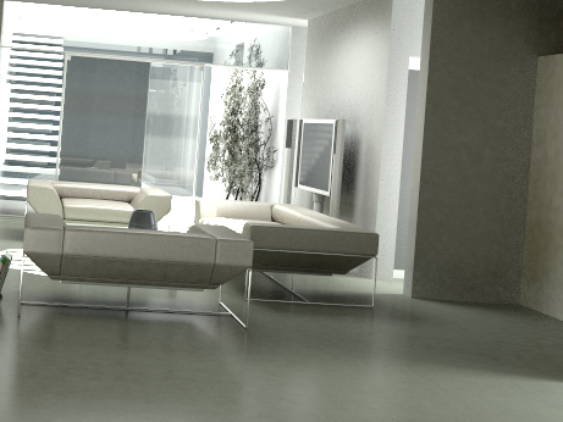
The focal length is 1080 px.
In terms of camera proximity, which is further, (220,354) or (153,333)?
(153,333)

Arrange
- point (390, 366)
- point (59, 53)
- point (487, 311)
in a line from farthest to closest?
point (59, 53), point (487, 311), point (390, 366)

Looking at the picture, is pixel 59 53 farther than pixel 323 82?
Yes

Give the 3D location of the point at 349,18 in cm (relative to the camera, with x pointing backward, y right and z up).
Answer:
(-1145, 72, 203)

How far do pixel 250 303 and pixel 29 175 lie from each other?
6.04 meters

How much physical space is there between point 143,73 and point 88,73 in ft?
2.29

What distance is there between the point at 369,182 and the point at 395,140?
52cm

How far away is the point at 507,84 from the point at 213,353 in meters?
4.26

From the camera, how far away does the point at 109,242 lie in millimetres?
6833

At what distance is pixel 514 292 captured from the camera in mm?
9491

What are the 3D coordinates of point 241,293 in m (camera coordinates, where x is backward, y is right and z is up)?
(-8.65, -0.32, -0.65)

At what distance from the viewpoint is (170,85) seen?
44.8ft

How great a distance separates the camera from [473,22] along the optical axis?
921 cm

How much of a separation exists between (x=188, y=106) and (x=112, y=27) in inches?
55.0

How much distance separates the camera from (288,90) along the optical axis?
46.1 ft

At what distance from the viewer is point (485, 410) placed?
5558 mm

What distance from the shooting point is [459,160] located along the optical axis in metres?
9.29

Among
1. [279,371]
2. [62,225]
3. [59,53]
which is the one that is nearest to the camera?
[279,371]

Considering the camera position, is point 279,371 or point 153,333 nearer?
point 279,371

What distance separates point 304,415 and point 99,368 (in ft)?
3.77

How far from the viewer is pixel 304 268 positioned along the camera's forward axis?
8557 millimetres

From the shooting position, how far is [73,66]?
43.8ft

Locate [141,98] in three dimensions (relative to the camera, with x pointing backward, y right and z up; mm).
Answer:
(-13577, -1773, 1426)
